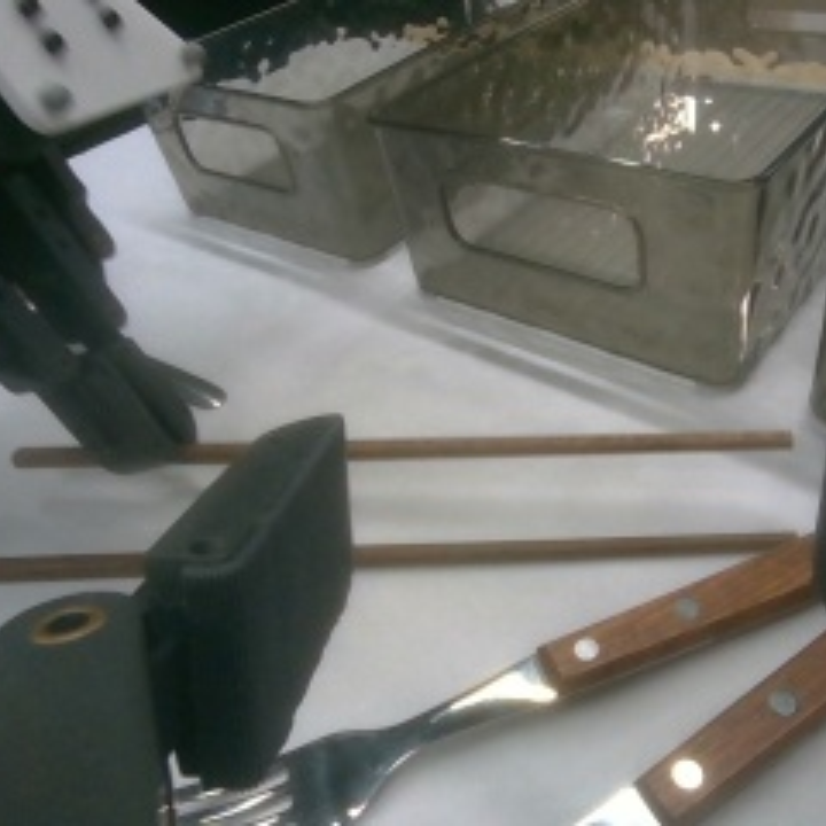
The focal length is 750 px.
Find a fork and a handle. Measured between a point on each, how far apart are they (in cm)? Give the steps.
Fork: at (321, 786), depth ≈ 17.0 cm
Handle: at (762, 590), depth ≈ 18.5 cm
Difference across the image ≈ 11.3 cm
Depth difference = 18.5 − 17.0 = 1.5 cm
Distance = √(difference across the image² + depth difference²) = √(11.3² + 1.5²) = 11.4 cm
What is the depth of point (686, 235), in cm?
22.1
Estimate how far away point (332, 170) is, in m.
0.317
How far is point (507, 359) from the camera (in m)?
0.284
